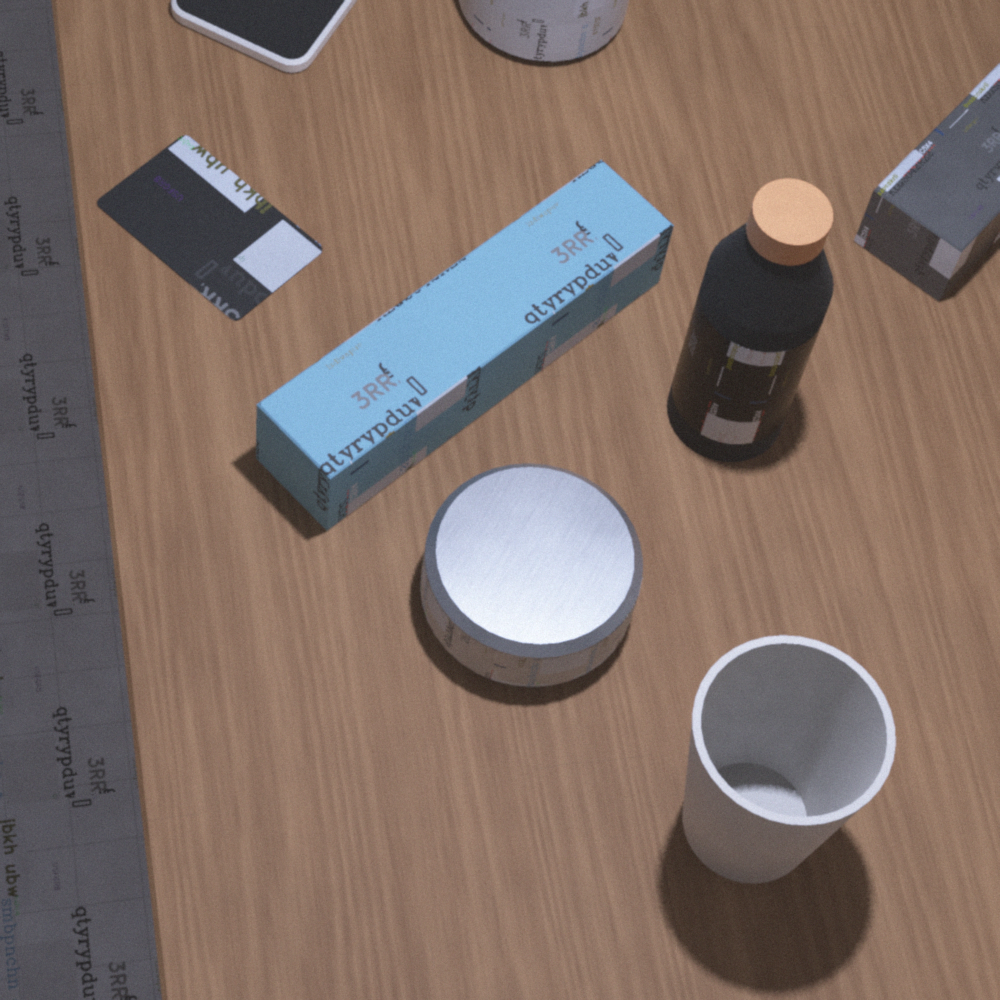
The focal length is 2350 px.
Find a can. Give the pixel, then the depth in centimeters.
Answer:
(530, 575), 90.0 centimeters

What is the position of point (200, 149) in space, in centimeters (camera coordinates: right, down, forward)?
(-13.1, -15.3, 102.6)

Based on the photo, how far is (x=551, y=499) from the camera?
0.92 meters

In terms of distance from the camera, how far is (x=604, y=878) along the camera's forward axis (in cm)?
88.0

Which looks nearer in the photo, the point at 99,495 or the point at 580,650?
the point at 580,650

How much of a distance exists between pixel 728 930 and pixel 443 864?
0.358ft

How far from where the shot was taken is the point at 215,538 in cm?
93.5

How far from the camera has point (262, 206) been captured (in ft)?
3.33

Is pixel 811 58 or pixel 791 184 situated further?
pixel 811 58

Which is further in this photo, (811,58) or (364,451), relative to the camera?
(811,58)

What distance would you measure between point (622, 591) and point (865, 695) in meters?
0.11

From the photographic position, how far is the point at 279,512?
943 mm

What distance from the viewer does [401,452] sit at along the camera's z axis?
0.94 meters

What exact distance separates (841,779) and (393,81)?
0.39 metres

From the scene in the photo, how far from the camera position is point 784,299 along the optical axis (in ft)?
2.88

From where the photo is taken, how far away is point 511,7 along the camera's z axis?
1.04 metres

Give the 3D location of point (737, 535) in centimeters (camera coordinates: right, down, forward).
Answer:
(9.7, 1.4, 95.8)

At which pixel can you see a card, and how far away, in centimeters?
(210, 227), 100.6 centimeters

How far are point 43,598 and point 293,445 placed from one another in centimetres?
89.2
